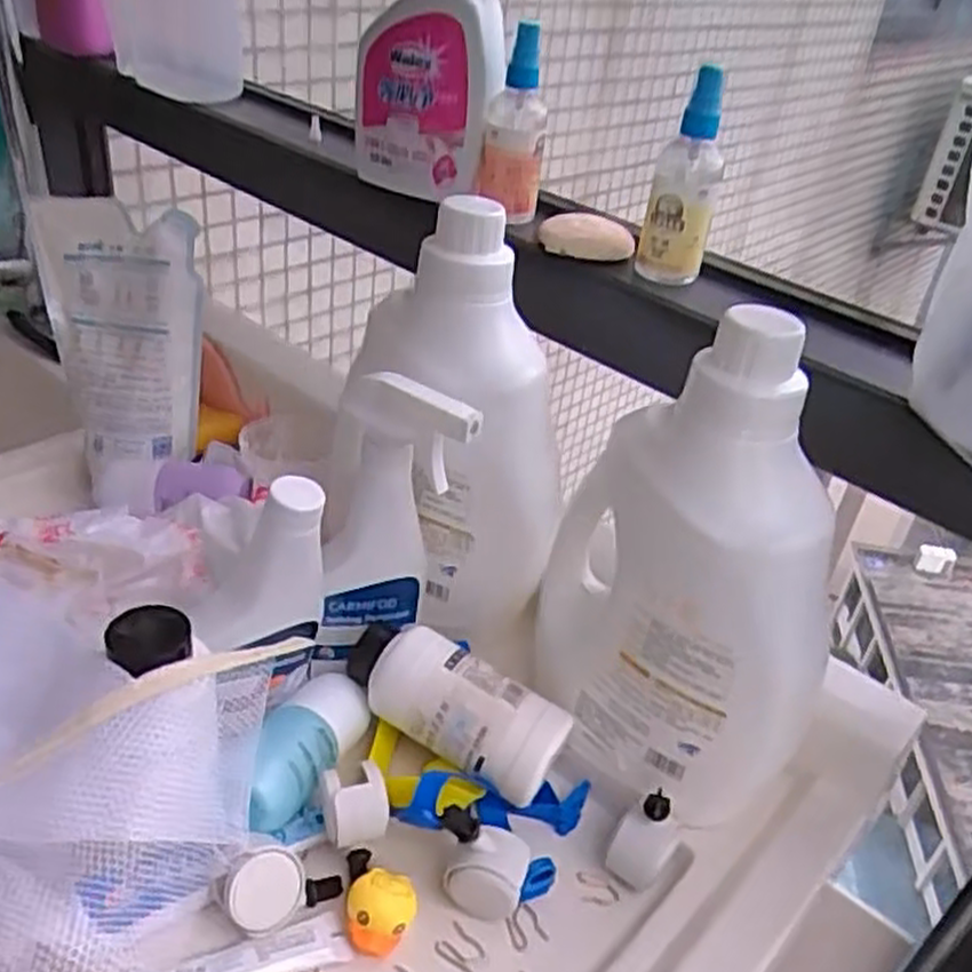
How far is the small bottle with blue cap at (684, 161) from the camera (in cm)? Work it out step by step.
Edges: (715, 64), (661, 283)
True size ≈ 14.3 cm
Size in the image = sqrt((715 - 661)^2 + (283 - 64)^2) = 226 px
Focal length ≈ 900 px
Depth = focal length * true size / size in the image = 900 * 14.3 / 226 = 56.9 cm
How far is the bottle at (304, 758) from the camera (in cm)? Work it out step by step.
Edges: (361, 688), (249, 828)
True size ≈ 10.1 cm
Size in the image = sqrt((361 - 249)^2 + (828 - 688)^2) = 179 px
Depth = focal length * true size / size in the image = 900 * 10.1 / 179 = 50.8 cm
